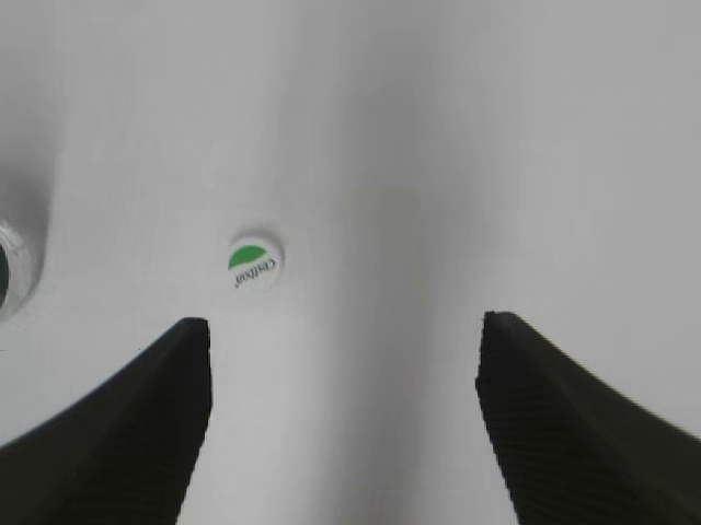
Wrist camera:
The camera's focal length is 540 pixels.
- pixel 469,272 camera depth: 28.0 cm
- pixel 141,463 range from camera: 8.3 cm
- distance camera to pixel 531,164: 28.0 cm
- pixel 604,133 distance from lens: 28.2 cm
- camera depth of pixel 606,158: 28.3 cm
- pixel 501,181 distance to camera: 28.0 cm
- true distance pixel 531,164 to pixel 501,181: 1.8 cm
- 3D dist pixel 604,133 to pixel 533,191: 4.8 cm
